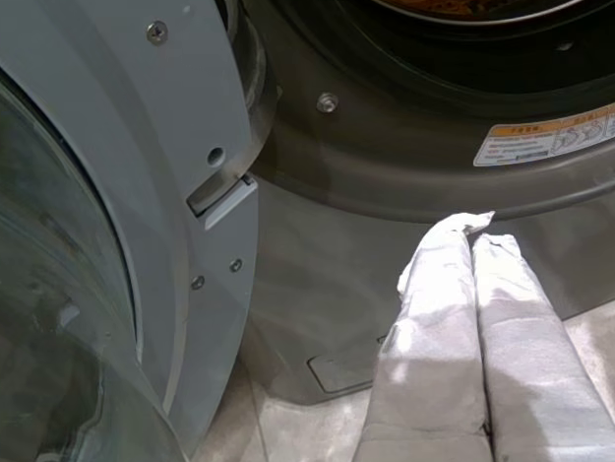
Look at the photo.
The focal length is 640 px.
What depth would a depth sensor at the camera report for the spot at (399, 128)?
Its depth is about 43.3 centimetres.
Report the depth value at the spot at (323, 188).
The depth is 42.8 centimetres.
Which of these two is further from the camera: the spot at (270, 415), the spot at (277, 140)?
The spot at (270, 415), it's more distant.
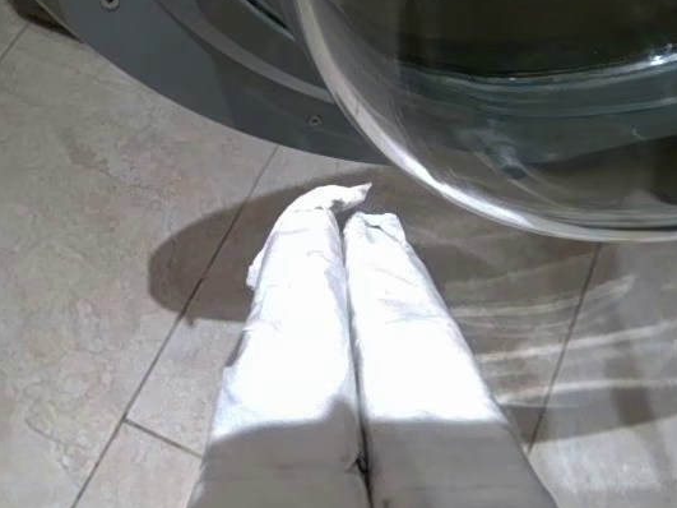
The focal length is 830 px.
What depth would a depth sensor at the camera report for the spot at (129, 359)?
Its depth is about 75.8 centimetres.
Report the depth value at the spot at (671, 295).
The depth is 81.5 centimetres.
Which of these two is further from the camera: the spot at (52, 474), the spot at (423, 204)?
The spot at (423, 204), it's more distant.
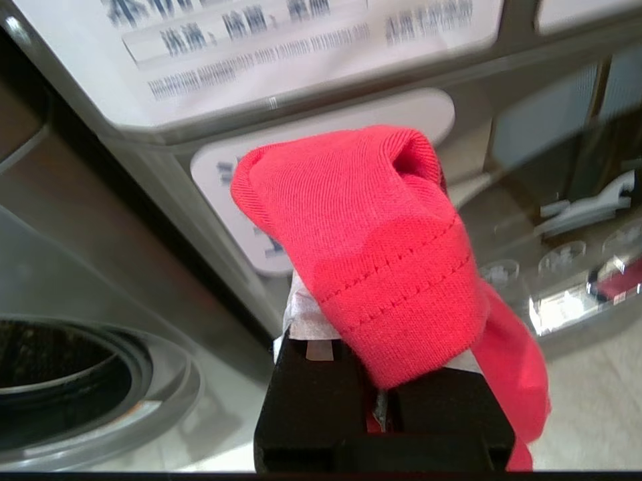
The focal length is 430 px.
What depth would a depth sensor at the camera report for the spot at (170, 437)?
Its depth is about 74.4 centimetres.
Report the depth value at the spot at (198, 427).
The depth is 73.7 centimetres.
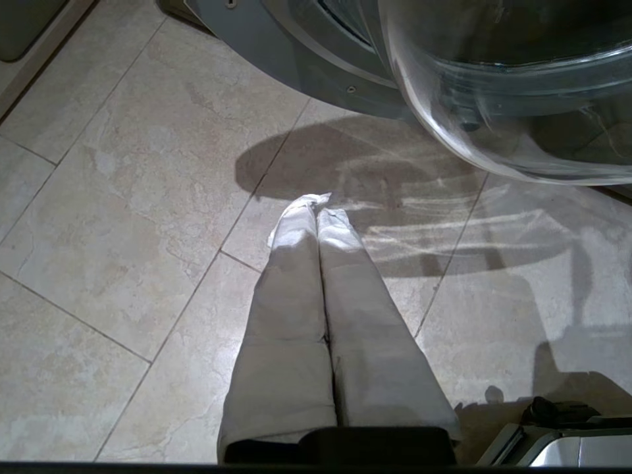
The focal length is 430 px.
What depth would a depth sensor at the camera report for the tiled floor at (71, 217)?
Its depth is about 70.4 centimetres.
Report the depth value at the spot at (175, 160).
The depth is 74.3 centimetres.
